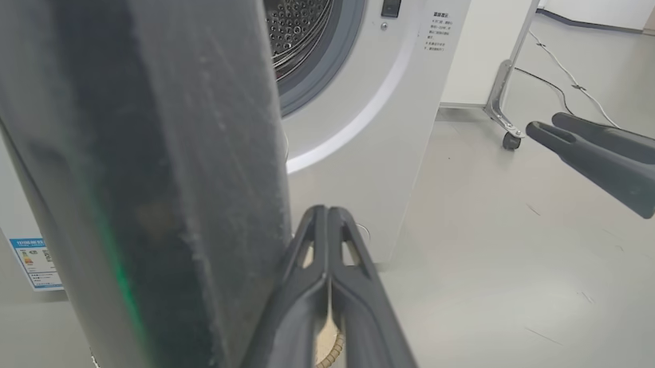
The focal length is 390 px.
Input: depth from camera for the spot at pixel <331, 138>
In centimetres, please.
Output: ~50.5 cm
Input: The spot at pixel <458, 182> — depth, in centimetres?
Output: ~95.8 cm
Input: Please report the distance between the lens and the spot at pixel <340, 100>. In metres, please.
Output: ~0.478 m
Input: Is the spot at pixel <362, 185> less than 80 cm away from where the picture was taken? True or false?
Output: true
